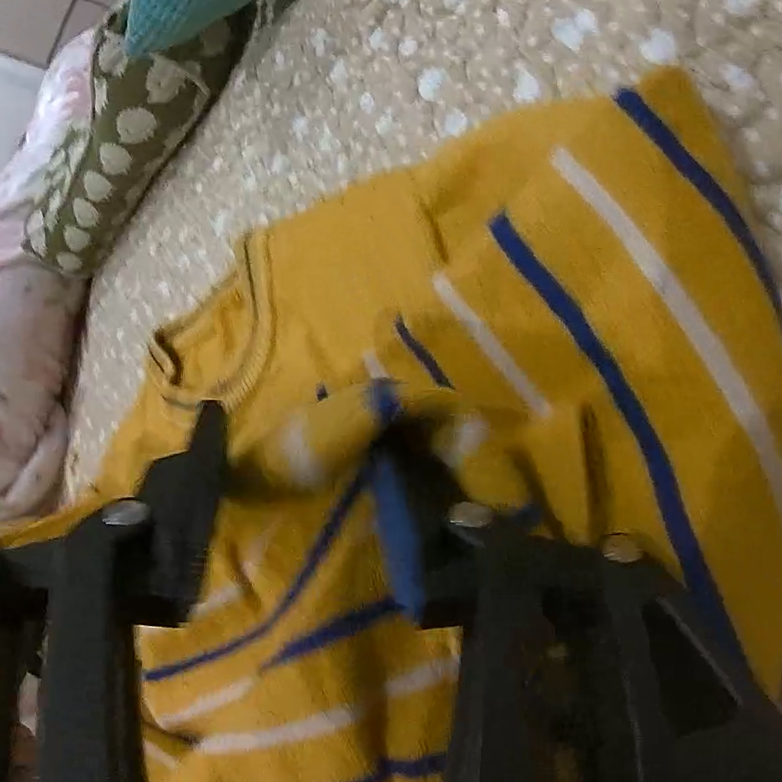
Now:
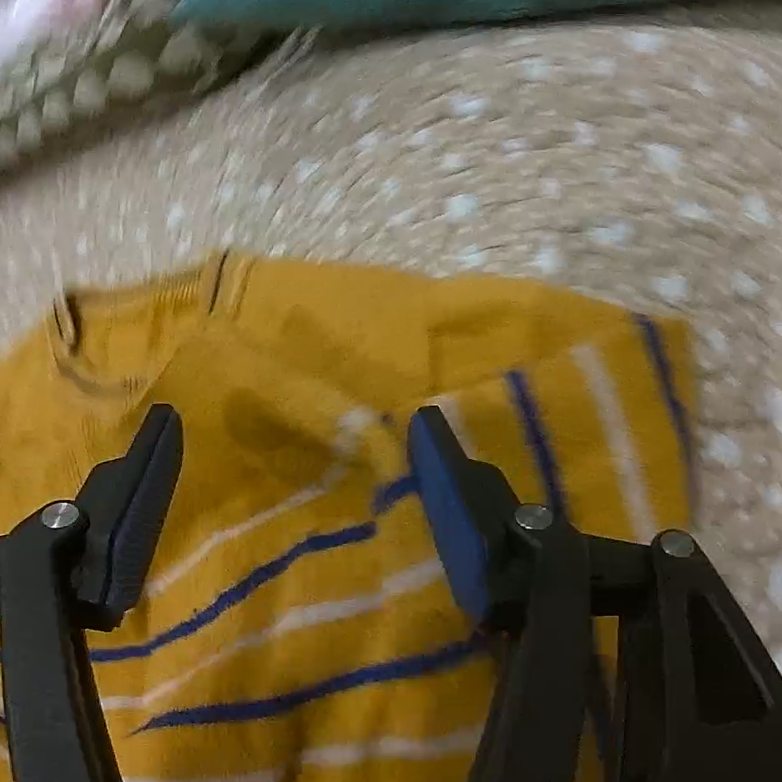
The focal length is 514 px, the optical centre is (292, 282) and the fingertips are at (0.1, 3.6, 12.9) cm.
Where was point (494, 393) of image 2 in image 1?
[488, 247]
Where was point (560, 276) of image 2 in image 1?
[542, 96]
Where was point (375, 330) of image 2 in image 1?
[379, 241]
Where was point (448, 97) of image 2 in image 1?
out of view
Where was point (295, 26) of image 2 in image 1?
[252, 3]
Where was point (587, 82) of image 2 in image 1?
out of view
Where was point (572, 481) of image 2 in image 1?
[597, 309]
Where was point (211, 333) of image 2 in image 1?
[259, 311]
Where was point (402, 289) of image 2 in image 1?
[390, 189]
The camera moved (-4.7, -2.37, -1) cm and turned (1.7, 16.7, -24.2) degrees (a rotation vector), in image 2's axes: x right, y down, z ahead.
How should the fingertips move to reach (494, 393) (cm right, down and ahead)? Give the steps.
Match in image 1: (488, 247)
Lens distortion: large, but it has little effect on this depth
Corrected for the turn = (488, 247) rotated by (-1.7, -16.7, 24.2) degrees = (328, 312)
Parallax in x = 328 − 494 = -166 px
Pixels from centre = 328 − 292 = 36 px
Depth = (focal length × move right − pixels from centre × move ahead) / parallax = (514 × (-4.7) − 36 × (-1)) / (-166) = (-2415.8 − (-36)) / (-166) = -2379.8 / (-166) = 14.3 cm
Right of the camera ≈ 6.0 cm
Down from the camera ≈ 3.3 cm
Offset = (right, down, depth) − fingertips = (6.0, 3.3, 14.3) − (0.1, 3.6, 12.9) = (5.9, -0.3, 1.4) cm
Between the fingers? no
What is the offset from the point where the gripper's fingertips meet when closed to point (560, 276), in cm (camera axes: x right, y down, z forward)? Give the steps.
Match in image 1: (542, 96)
Lens distortion: large, but it has little effect on this depth
Corrected for the turn = (542, 96) rotated by (-1.7, -16.7, 24.2) degrees = (422, 207)
Parallax in x = 422 − 560 = -138 px
Pixels from centre = 422 − 292 = 130 px
Depth = (focal length × move right − pixels from centre × move ahead) / parallax = (514 × (-4.7) − 130 × (-1)) / (-138) = (-2415.8 − (-130)) / (-138) = -2285.8 / (-138) = 16.6 cm
Right of the camera ≈ 9.6 cm
Down from the camera ≈ -0.2 cm
Offset = (right, down, depth) − fingertips = (9.6, -0.2, 16.6) − (0.1, 3.6, 12.9) = (9.5, -3.8, 3.7) cm
Between the fingers? no
